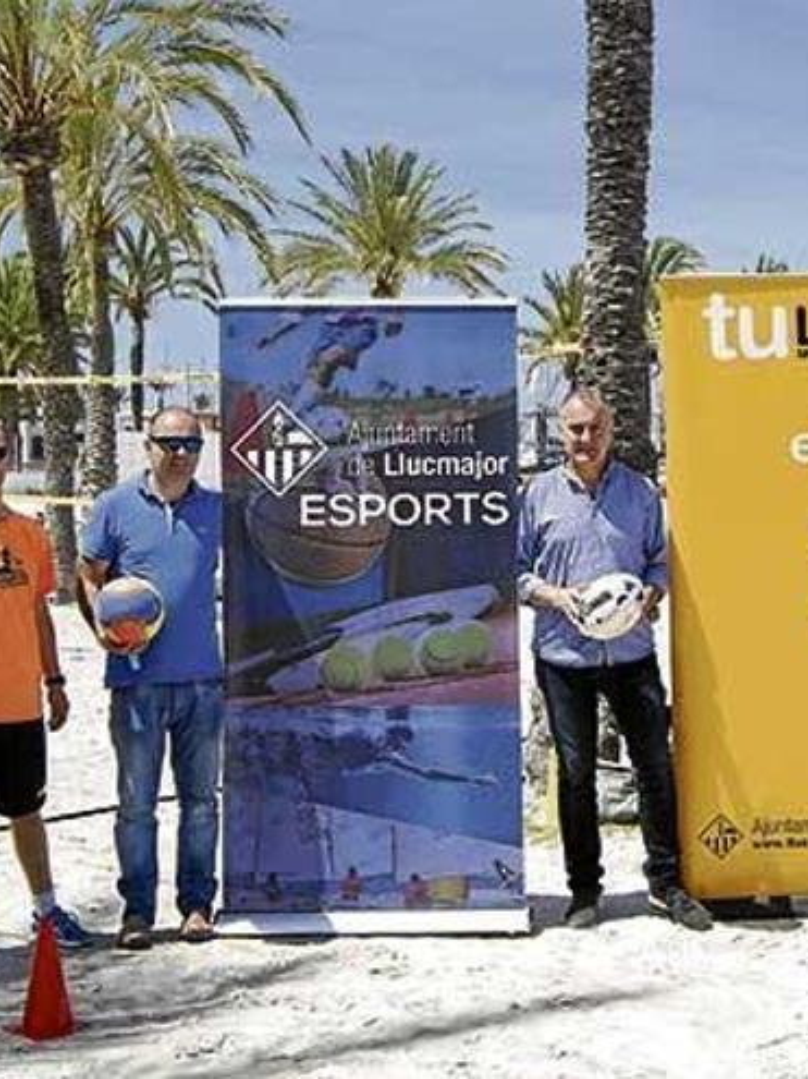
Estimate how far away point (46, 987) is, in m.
5.613
